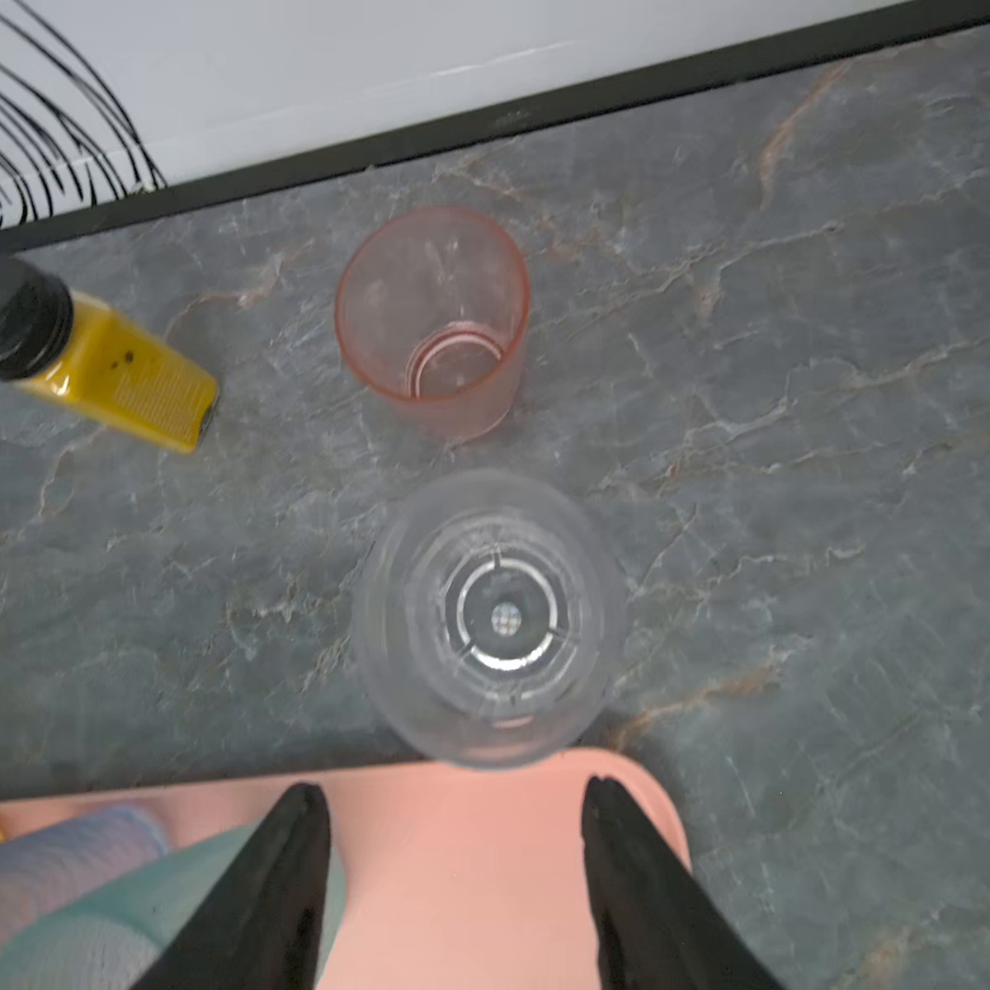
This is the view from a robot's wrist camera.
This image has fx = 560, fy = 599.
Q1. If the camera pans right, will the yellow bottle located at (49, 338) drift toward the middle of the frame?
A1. no

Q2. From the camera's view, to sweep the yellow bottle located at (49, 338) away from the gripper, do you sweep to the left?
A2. yes

